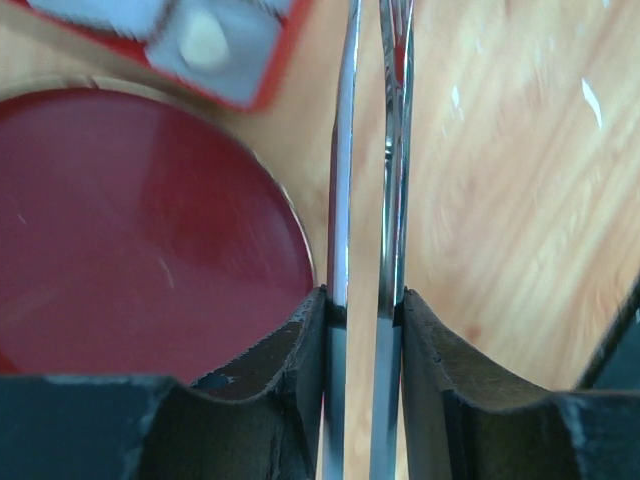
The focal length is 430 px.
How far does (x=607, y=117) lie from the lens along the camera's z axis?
310 mm

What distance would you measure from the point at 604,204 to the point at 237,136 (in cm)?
29.5

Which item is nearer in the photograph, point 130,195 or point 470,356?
point 470,356

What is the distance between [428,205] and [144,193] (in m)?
0.216

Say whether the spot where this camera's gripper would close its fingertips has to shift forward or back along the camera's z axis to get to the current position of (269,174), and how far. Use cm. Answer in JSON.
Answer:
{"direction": "forward", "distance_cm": 16.4}

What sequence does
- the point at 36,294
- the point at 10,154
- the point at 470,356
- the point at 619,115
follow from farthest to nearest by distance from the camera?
1. the point at 36,294
2. the point at 10,154
3. the point at 619,115
4. the point at 470,356

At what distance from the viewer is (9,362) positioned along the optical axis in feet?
1.260

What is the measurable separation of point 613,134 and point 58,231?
0.435 meters

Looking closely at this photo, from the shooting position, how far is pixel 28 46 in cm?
31.8

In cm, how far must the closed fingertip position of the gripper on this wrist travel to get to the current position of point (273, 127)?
21.0

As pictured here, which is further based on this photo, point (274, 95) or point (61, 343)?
point (61, 343)

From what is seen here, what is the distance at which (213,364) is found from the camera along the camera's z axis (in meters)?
0.378

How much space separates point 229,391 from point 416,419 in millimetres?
44

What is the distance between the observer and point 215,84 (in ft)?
0.973

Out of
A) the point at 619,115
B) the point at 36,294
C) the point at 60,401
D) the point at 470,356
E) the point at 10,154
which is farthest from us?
the point at 36,294

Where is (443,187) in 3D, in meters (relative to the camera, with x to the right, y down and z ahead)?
(0.097, -0.041, 0.331)

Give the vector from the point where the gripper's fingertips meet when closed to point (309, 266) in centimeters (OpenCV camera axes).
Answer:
(-2.3, 0.2, 18.9)

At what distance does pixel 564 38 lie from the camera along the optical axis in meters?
0.297

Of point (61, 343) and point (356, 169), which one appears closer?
point (356, 169)

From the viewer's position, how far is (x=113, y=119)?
1.068ft

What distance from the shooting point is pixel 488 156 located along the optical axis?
323mm

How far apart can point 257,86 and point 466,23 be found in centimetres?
15.4

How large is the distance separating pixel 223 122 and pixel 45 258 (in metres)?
0.176

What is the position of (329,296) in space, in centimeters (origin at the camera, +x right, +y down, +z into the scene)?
(0.3, 1.7, 13.2)

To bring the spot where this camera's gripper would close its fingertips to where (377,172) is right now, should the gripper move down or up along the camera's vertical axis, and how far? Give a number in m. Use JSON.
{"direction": "up", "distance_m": 0.071}

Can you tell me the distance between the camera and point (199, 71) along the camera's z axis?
11.67 inches

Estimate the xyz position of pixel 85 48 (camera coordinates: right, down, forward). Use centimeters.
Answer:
(-16.0, -13.2, 31.6)
